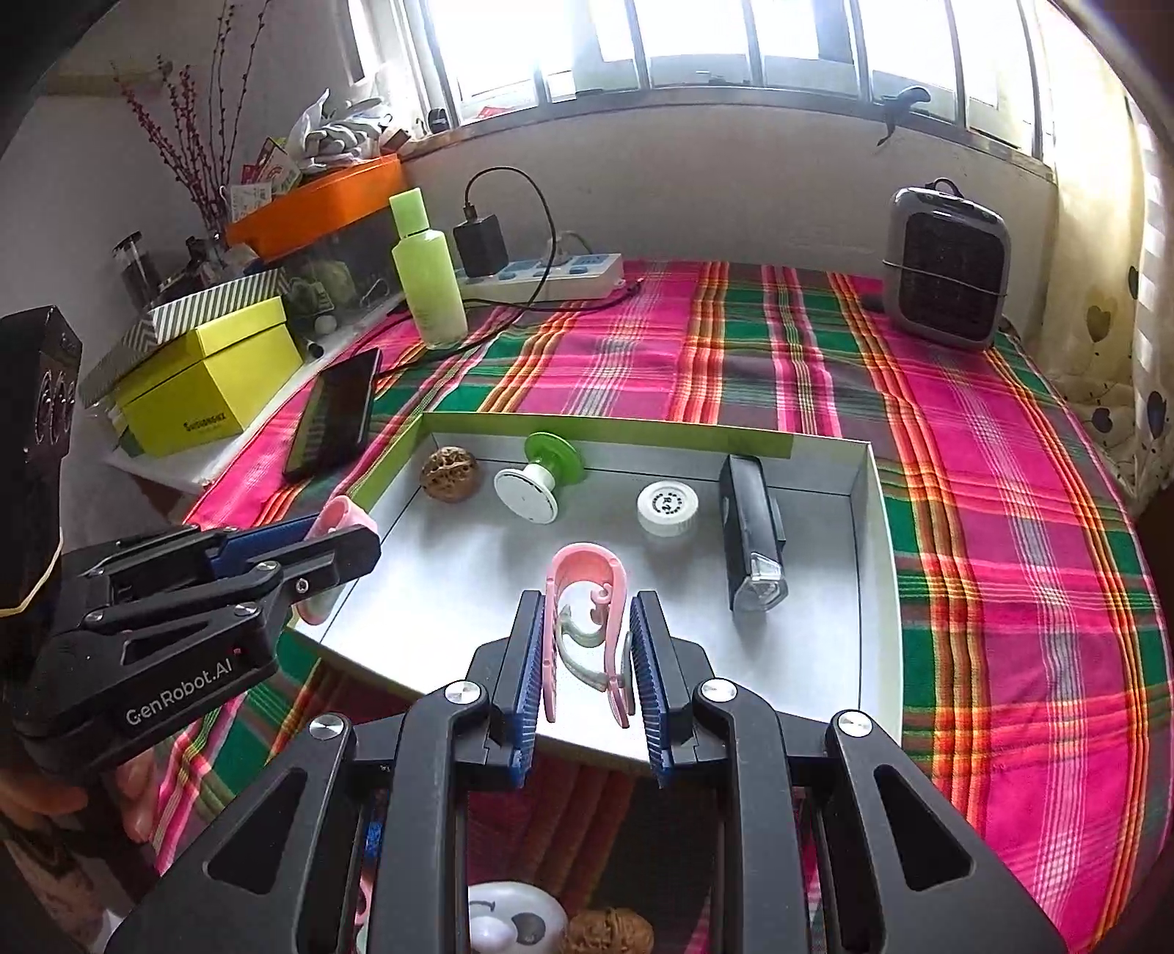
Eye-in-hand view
Is it wrong to say that the white round cap at pixel [666, 505] sits left of the walnut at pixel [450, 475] from the camera's point of view? yes
To make the walnut's bounding box enclose the white round cap at pixel [666, 505] as well, do you extend it on the left or right side? right
